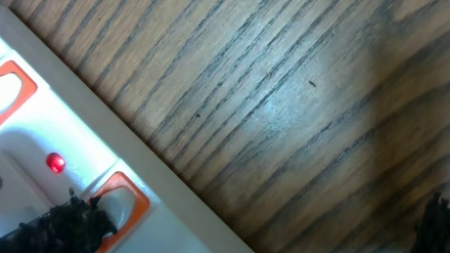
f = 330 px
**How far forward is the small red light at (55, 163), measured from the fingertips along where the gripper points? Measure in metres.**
About 0.012 m.

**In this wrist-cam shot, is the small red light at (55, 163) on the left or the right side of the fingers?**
Left.

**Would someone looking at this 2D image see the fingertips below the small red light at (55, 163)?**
Yes.

